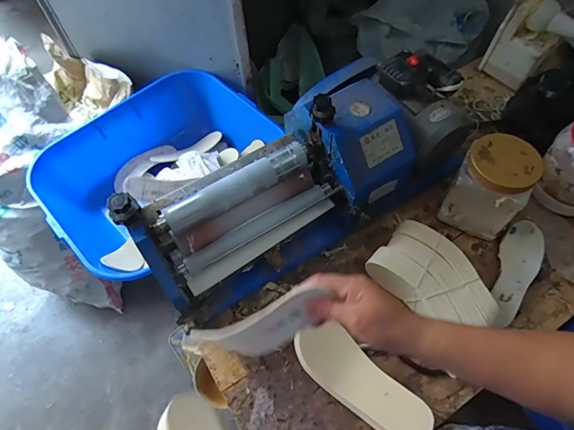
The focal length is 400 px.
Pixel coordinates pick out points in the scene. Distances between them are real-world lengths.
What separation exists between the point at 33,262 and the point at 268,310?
1195 mm

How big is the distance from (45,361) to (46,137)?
2.598 feet

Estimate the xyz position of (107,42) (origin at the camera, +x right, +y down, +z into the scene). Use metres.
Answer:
(-0.576, -0.554, 1.276)

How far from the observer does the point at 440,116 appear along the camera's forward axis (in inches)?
28.81

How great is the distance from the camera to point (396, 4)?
4.735 feet

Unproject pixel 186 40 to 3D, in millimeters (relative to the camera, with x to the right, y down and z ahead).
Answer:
(-296, -516, 1171)

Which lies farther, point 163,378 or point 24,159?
point 163,378

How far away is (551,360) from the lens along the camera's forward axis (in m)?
0.36

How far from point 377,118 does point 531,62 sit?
0.51 meters

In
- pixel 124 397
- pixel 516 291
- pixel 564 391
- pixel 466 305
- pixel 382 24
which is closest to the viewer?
pixel 564 391

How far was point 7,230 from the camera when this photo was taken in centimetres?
122.7

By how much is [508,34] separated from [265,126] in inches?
25.28

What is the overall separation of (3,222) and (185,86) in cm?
69.5

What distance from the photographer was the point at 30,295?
1.55 m

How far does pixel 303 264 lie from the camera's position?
782mm

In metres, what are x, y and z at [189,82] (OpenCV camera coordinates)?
(-0.287, -0.389, 1.162)

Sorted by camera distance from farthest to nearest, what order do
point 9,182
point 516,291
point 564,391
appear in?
1. point 9,182
2. point 516,291
3. point 564,391

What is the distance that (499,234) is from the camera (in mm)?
785

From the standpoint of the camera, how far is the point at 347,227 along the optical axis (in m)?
0.79

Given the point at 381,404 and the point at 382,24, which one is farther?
the point at 382,24

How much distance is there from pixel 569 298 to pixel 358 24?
4.023 feet

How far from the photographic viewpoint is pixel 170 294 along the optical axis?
0.60 metres

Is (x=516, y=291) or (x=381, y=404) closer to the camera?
(x=381, y=404)
